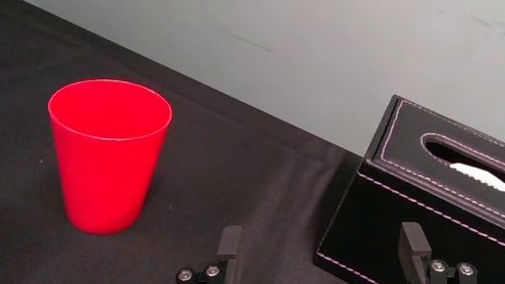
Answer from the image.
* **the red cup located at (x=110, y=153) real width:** 5.6 centimetres
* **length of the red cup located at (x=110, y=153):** 9.4 centimetres
